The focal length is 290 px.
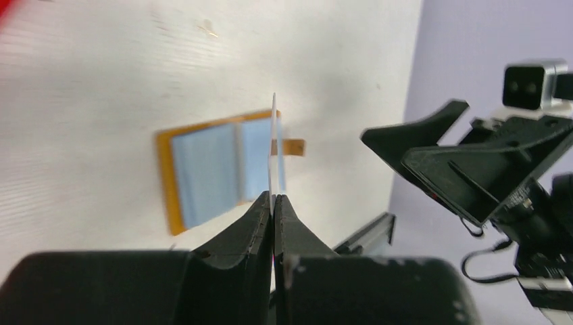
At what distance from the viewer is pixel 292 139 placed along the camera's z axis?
0.389 meters

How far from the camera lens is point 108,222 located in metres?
0.240

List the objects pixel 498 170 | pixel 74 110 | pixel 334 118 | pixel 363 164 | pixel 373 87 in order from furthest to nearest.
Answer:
pixel 363 164 → pixel 373 87 → pixel 334 118 → pixel 498 170 → pixel 74 110

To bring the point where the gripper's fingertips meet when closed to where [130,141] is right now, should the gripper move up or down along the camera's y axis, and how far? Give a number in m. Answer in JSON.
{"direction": "up", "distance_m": 0.037}

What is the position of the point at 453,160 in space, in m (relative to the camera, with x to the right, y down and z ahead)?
(0.128, -0.004, 0.221)

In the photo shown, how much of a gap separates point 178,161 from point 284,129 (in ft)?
0.516

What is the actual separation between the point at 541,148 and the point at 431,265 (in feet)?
0.847

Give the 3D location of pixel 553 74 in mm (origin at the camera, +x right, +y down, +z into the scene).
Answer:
(230, -79, 248)

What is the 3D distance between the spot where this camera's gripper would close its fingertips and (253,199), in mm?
214

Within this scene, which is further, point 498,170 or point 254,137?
point 254,137

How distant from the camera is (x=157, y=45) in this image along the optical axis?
23.9cm

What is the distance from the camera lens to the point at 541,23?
0.565m

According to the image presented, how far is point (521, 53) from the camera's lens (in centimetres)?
59.0

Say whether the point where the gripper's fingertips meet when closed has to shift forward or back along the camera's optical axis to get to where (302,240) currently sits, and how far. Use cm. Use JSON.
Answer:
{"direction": "back", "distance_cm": 6.3}

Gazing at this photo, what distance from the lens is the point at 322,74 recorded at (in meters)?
0.427

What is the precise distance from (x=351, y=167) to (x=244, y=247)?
1.657 feet

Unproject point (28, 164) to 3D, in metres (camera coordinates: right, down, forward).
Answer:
(-0.171, -0.001, 0.192)

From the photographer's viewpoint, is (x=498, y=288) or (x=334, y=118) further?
(x=498, y=288)

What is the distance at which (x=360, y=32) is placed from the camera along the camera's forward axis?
0.484 m

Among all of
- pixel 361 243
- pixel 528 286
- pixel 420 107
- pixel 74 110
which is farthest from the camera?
pixel 420 107

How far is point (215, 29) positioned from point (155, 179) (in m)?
0.151

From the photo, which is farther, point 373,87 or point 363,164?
point 363,164

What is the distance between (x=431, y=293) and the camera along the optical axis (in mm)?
30

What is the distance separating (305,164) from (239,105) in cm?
16.0

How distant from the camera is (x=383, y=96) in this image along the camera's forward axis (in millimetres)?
612

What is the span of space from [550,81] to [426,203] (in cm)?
55.9

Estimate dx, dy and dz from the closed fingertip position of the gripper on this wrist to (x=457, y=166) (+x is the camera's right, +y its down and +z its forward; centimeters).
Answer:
(13.7, -1.6, 7.1)
